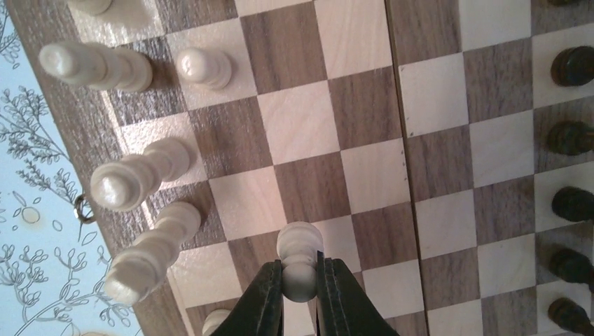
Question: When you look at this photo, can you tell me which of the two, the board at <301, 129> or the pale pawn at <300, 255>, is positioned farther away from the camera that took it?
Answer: The board.

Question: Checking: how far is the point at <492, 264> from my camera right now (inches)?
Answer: ~5.9 inches.

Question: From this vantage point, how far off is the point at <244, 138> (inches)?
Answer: ~5.1 inches.

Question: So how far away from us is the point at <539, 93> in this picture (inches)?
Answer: ~5.2 inches.

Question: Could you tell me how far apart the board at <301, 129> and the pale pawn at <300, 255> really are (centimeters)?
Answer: ~5.9 centimeters.

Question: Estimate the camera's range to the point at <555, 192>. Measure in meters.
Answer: ~0.143 meters.

